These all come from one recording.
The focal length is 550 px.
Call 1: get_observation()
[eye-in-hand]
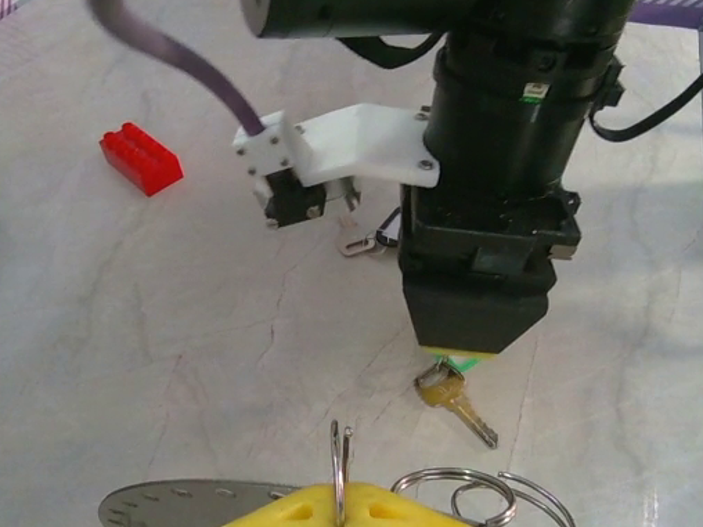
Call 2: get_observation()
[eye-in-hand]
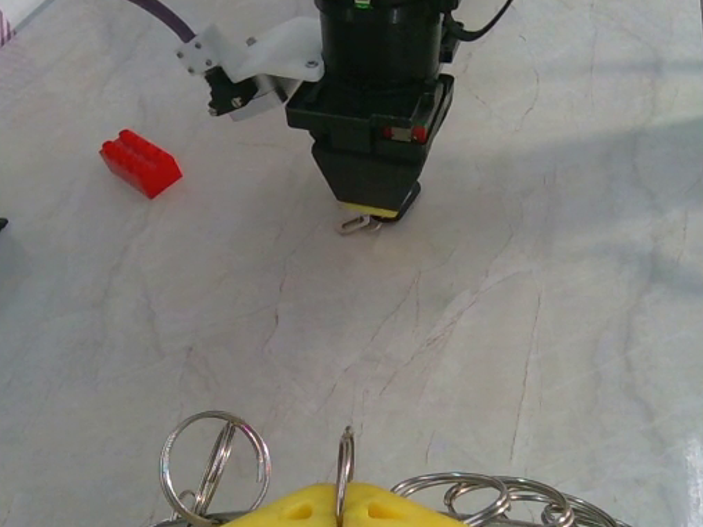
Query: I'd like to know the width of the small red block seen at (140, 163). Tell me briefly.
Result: Looks like 3.4 centimetres.
